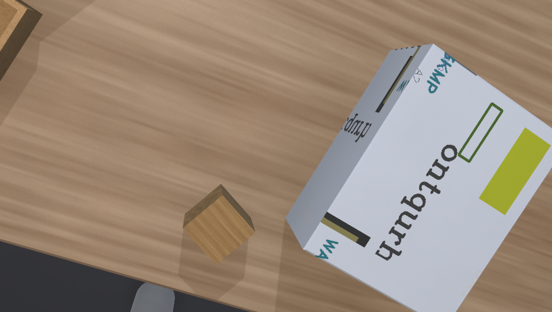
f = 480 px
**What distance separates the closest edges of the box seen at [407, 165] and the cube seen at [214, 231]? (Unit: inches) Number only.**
0.6

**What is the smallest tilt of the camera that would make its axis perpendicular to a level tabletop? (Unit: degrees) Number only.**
12

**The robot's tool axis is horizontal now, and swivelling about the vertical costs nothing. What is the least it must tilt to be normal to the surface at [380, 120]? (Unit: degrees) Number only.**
1

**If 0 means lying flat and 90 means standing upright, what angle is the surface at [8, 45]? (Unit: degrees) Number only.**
90

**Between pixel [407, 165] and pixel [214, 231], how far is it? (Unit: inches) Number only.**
3.3

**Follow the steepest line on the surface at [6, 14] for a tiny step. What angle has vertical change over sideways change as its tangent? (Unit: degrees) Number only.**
0

